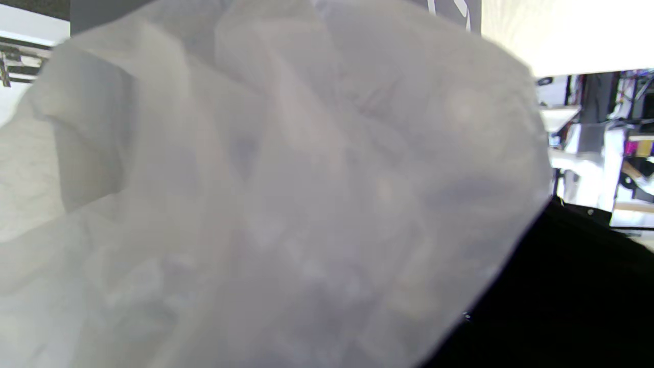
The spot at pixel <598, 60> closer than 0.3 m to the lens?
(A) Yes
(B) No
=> B
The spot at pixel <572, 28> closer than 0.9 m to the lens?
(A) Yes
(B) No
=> A
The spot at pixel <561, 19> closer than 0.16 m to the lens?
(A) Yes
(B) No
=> B
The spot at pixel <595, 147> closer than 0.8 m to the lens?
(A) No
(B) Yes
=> A
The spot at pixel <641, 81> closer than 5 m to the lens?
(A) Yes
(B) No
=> A
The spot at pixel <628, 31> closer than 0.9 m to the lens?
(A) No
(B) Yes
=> B
